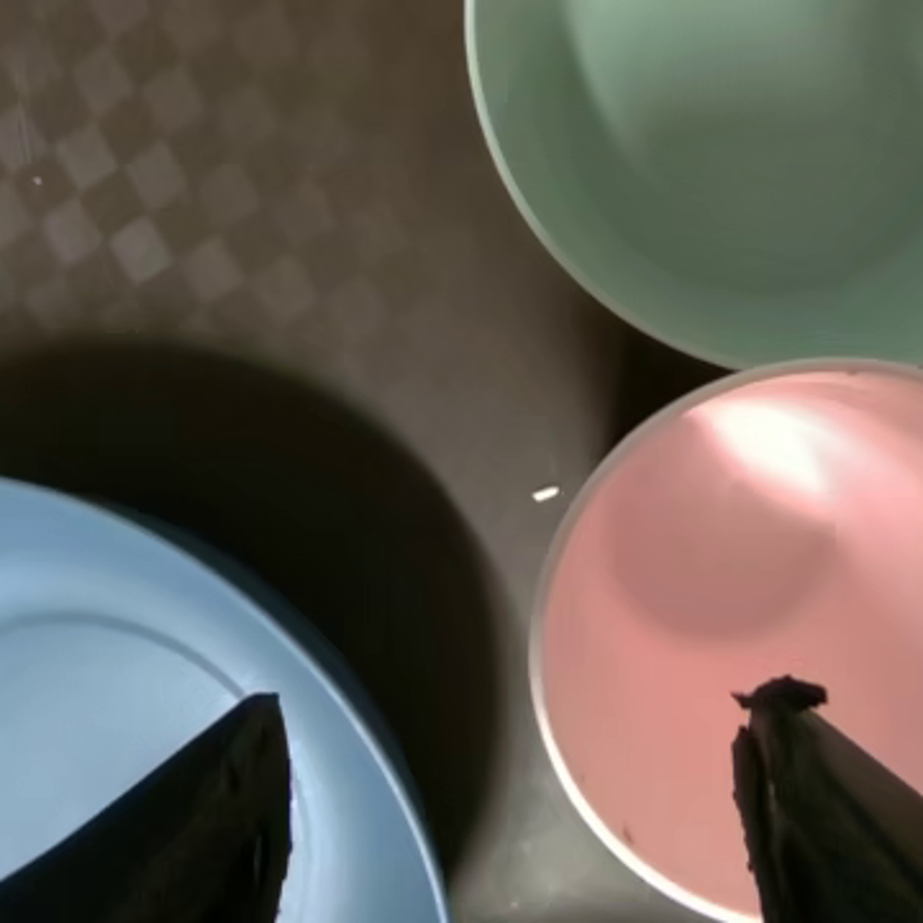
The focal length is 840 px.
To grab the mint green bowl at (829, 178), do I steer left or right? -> right
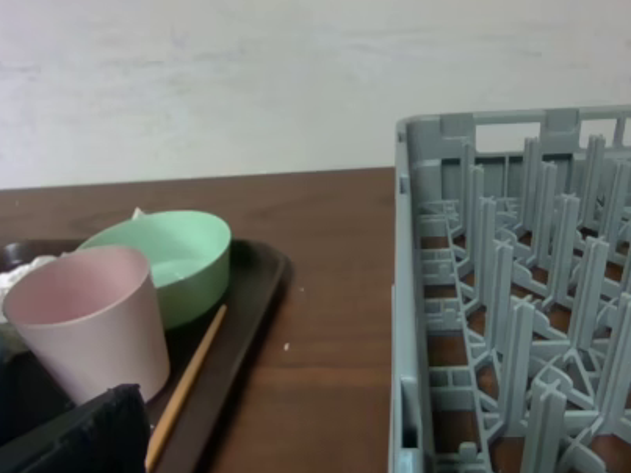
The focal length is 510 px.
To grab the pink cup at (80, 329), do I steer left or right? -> left
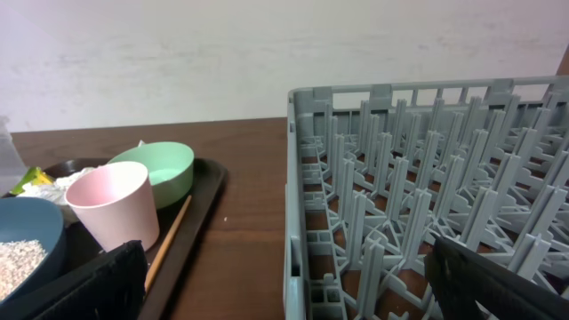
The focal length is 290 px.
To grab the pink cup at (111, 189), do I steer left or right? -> left
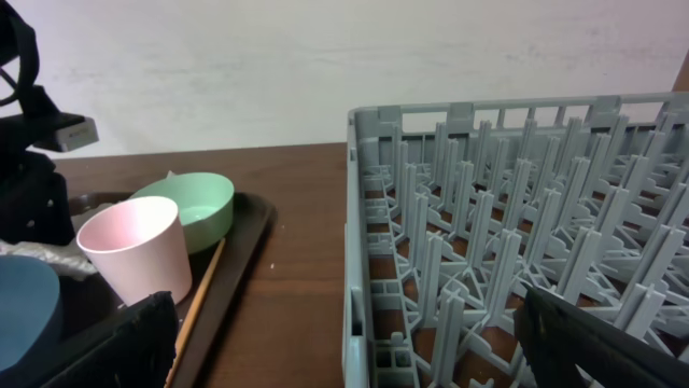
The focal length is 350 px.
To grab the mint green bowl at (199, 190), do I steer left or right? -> left
